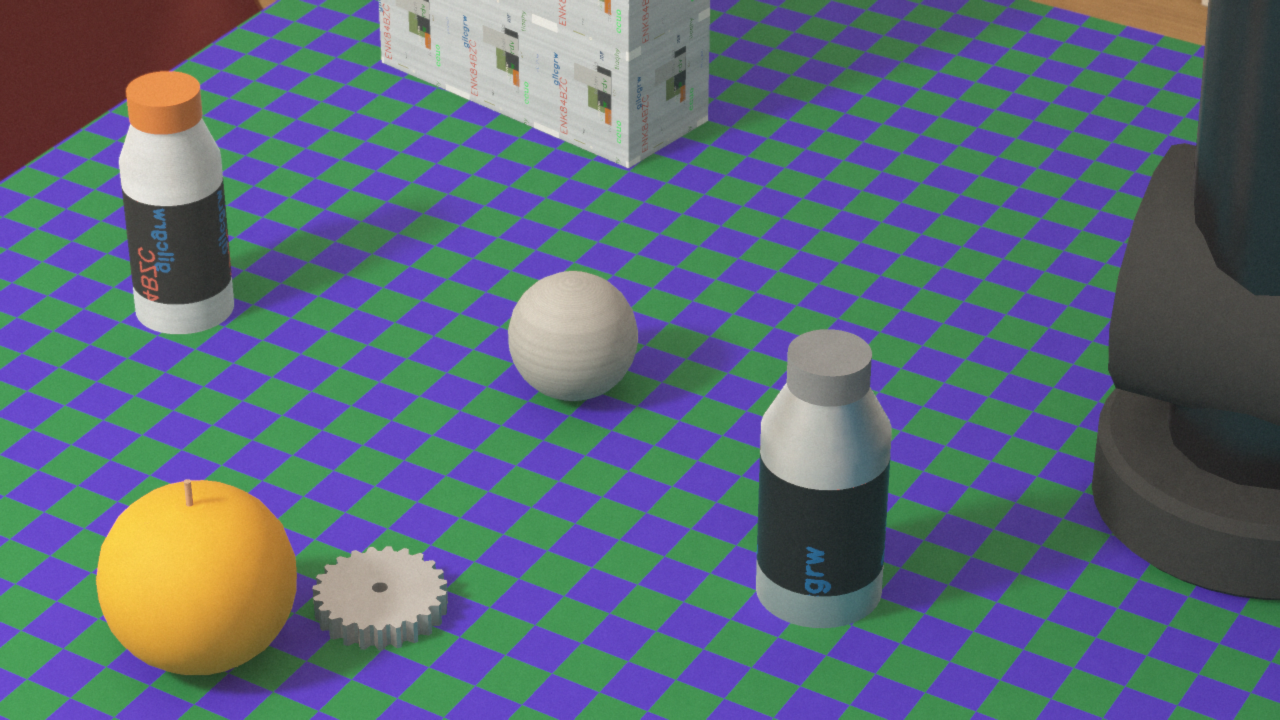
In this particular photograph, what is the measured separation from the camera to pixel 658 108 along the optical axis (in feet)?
4.480

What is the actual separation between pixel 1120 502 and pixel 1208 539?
0.135ft

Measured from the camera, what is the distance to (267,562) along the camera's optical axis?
103.9cm

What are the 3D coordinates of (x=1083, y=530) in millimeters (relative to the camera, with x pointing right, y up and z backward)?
(171, -66, -1138)

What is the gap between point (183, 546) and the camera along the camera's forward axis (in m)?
1.028

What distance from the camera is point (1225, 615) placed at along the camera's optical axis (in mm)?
1096

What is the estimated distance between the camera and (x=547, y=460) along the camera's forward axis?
117.5cm

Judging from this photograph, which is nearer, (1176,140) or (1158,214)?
(1158,214)

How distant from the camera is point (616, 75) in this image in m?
1.343

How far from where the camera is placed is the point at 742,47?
4.805 feet

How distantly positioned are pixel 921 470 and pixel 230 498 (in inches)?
11.24

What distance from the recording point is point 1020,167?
1368 mm

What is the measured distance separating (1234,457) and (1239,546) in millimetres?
35

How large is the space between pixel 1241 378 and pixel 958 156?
13.04 inches

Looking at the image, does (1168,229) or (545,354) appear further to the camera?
(545,354)

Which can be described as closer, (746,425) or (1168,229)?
(1168,229)

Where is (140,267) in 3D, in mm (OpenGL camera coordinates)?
(-210, 39, -1237)
